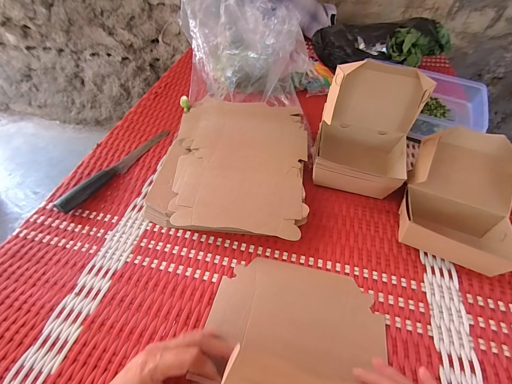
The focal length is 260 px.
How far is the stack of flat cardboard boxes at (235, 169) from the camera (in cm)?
49.6
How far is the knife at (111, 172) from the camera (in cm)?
48.4
